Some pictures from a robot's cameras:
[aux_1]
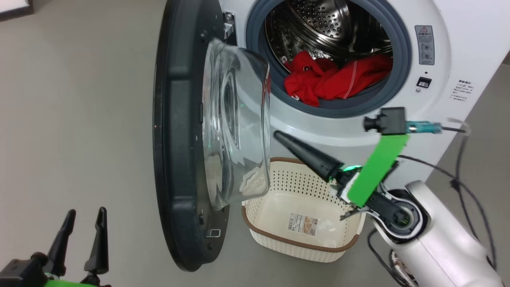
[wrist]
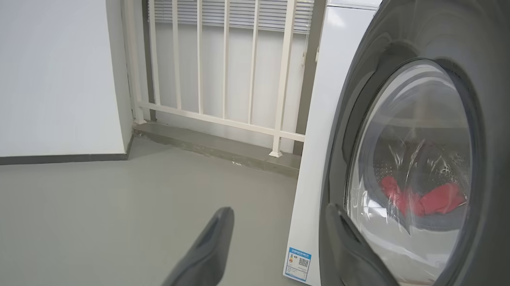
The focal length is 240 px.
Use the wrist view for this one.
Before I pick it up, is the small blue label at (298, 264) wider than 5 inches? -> no
